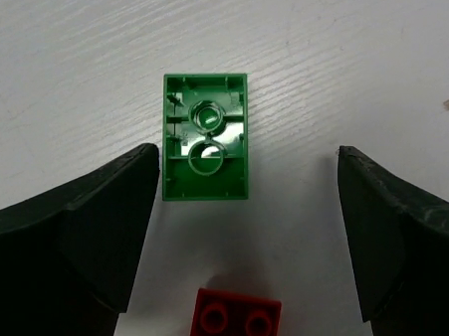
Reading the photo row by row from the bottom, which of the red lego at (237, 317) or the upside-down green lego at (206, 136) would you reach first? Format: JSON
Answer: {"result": "the red lego"}
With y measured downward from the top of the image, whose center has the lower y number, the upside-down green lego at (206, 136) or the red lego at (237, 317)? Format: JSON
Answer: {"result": "the upside-down green lego"}
